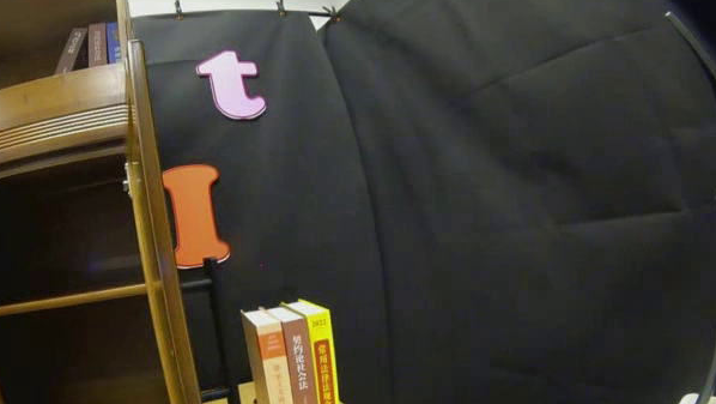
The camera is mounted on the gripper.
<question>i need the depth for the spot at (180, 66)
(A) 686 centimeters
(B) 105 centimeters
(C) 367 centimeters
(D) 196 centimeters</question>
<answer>B</answer>
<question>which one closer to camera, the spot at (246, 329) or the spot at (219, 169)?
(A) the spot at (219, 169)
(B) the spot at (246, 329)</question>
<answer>B</answer>
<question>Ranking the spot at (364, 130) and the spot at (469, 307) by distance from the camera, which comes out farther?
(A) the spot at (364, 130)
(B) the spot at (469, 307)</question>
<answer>A</answer>
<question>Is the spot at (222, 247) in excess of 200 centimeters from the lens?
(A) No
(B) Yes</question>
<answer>A</answer>
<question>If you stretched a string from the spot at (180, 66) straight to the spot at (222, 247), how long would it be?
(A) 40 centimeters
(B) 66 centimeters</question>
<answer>B</answer>
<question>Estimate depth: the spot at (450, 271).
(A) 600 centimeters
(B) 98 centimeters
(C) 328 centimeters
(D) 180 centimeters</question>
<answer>B</answer>
